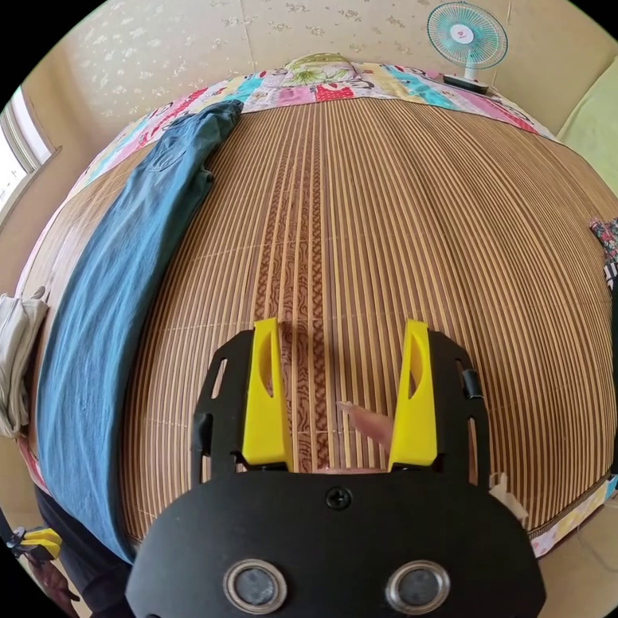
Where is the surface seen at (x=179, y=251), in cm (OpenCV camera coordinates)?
(-13.0, -5.8, 20.3)

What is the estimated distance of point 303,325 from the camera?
0.145 metres

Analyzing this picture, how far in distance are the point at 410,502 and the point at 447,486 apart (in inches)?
0.42

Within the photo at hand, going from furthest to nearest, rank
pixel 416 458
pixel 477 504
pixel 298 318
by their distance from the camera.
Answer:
pixel 298 318, pixel 416 458, pixel 477 504

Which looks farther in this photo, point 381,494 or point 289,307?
point 289,307

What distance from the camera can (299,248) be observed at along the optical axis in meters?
0.172

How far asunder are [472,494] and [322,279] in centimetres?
14.3

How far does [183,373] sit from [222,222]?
5.57 inches

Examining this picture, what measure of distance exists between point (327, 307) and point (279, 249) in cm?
6.4

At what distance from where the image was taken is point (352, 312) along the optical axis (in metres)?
0.144

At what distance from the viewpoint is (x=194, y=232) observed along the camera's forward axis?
0.687ft

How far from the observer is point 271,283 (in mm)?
162

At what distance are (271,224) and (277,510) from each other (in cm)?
19.3

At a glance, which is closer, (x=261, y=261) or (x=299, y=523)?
(x=299, y=523)

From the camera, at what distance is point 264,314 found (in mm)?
154

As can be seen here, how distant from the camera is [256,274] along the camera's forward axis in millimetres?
168

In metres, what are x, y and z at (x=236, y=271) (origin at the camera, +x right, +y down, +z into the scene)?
(-0.057, -0.029, 0.173)

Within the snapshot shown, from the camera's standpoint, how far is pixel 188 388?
0.467ft

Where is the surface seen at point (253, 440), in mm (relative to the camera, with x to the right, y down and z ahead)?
(-19, 41, 63)

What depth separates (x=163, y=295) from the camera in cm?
18.5

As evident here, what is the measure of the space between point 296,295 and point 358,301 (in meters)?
0.042

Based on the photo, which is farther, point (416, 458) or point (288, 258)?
point (288, 258)

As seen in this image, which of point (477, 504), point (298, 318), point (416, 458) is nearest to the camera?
point (477, 504)
